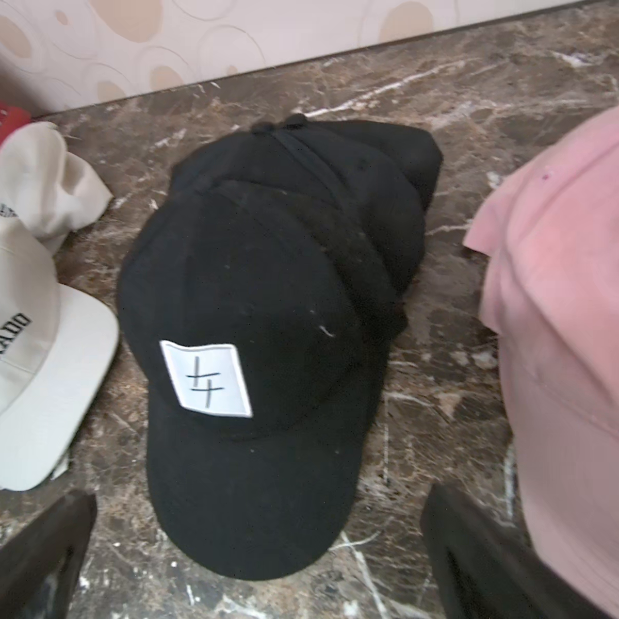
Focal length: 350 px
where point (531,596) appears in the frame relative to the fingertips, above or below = below
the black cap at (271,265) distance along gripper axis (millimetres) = 103
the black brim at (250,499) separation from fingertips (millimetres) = 134
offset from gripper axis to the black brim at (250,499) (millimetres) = left 8, then down 107
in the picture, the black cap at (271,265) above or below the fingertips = above
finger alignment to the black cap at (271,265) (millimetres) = right 4, then up 28
